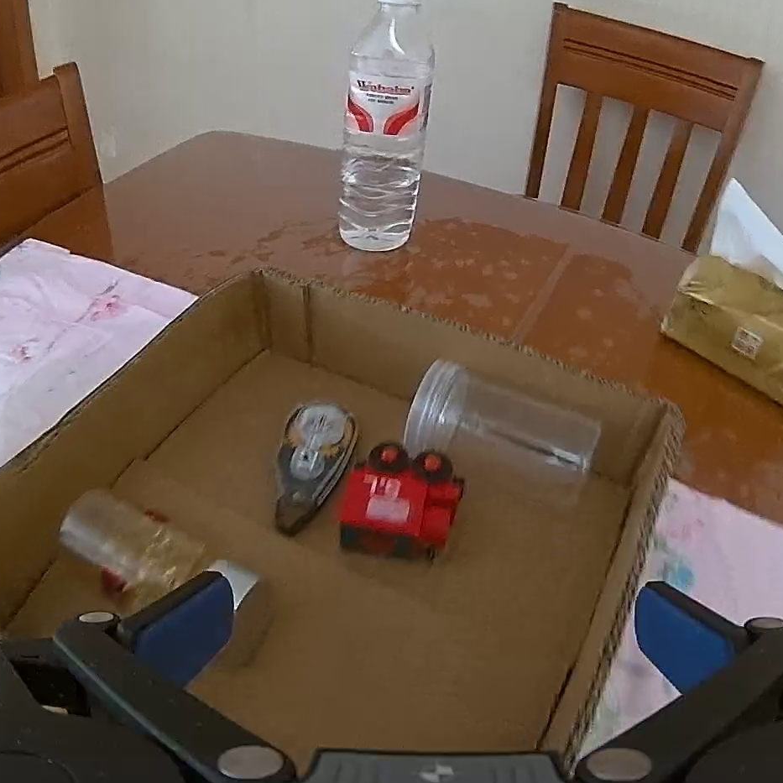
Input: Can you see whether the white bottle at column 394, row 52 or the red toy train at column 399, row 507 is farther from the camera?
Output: the white bottle
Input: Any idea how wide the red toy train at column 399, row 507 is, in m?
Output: ~0.051 meters
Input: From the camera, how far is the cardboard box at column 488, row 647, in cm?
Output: ~25.8 centimeters
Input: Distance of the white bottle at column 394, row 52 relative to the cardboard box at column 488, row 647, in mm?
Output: ~381 millimeters
